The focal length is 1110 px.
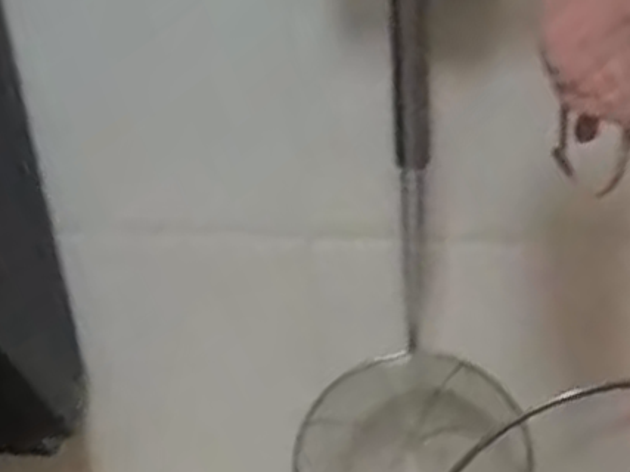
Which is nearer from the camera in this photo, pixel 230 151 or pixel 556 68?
pixel 556 68

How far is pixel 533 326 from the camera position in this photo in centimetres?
72.0

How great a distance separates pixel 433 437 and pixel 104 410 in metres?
0.237

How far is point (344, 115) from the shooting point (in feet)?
2.154

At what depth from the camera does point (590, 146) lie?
556 mm

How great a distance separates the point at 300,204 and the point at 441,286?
11.6 centimetres

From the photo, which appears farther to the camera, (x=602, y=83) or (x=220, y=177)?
(x=220, y=177)

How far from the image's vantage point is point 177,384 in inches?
30.91

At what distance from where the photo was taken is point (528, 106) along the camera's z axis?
63.8 centimetres

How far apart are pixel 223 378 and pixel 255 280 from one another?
0.262 ft

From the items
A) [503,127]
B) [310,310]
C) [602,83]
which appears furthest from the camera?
[310,310]

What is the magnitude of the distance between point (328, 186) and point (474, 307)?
0.135 meters

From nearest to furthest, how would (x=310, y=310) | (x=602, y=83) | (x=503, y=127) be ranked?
(x=602, y=83) < (x=503, y=127) < (x=310, y=310)

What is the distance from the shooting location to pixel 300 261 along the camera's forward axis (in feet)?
2.359

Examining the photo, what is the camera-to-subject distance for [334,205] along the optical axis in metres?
0.687

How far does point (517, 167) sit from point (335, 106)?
115 mm

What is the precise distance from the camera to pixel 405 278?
0.681m

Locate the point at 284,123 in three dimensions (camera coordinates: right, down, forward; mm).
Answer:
(-18, -68, 684)

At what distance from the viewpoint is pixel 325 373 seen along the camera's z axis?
74.2 cm

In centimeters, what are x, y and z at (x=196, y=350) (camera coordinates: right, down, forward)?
(-8.1, 7.9, 77.3)

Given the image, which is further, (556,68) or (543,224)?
(543,224)

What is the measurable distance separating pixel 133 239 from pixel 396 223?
7.63 inches

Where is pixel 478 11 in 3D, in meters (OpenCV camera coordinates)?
(0.090, -0.124, 0.621)
